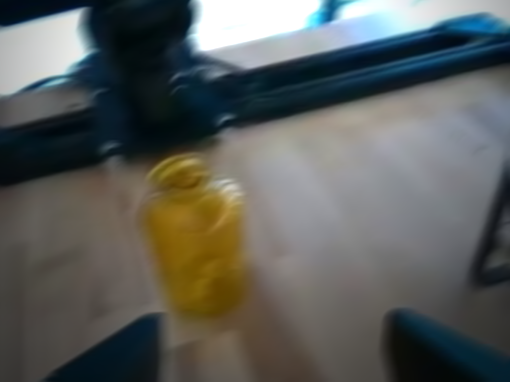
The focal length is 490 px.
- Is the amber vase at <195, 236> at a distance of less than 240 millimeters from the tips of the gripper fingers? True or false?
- true
